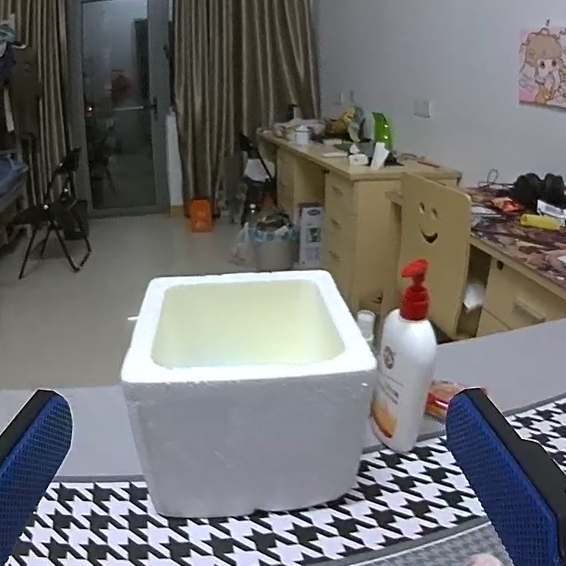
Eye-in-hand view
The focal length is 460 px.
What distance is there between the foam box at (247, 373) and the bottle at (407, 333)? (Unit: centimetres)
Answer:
16.7 centimeters
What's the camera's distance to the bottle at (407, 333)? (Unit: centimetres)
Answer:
Around 38.8 centimeters.
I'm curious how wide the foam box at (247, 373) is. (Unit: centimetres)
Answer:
17.1 centimeters or so.
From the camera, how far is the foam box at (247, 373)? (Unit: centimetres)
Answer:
It's 29.9 centimeters away.
